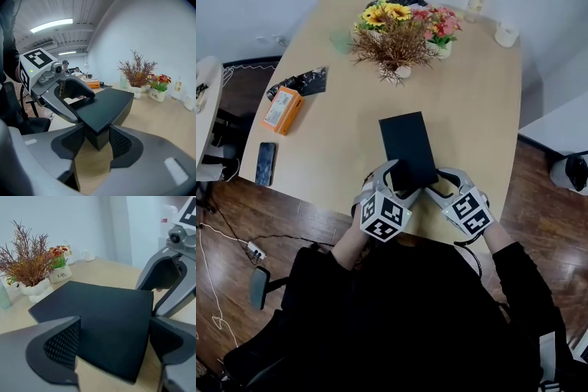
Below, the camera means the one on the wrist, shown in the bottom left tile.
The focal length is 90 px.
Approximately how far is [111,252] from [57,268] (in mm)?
822

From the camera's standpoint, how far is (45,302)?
0.529ft

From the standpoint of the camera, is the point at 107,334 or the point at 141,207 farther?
the point at 141,207

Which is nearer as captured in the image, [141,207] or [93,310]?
[93,310]

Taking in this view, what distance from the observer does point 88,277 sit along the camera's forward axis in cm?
48.3

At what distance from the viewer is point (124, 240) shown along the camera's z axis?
887 millimetres

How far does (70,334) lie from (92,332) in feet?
0.105

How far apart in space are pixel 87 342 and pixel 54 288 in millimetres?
425

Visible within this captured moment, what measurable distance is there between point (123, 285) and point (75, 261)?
0.674 metres

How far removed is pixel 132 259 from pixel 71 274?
2.355 feet

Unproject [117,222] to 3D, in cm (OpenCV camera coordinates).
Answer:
(20.4, -83.5, 82.4)

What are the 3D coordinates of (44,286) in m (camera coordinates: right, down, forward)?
(-0.215, -0.024, 0.351)

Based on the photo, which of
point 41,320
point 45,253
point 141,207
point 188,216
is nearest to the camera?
point 188,216

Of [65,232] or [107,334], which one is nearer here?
[107,334]

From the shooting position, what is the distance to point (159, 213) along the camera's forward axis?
72.4 centimetres

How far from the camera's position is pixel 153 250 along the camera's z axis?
923 millimetres

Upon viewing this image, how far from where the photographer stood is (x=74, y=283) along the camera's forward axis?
0.592 feet

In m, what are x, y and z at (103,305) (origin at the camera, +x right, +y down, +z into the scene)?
(0.007, 0.016, 0.130)

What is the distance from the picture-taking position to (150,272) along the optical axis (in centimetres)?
14.1

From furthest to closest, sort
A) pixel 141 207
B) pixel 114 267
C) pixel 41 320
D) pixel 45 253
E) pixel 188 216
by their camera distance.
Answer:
pixel 141 207, pixel 114 267, pixel 45 253, pixel 41 320, pixel 188 216

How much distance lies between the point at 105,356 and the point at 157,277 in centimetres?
15.5

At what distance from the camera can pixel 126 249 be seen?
92.6 centimetres

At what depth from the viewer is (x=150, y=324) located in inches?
3.72
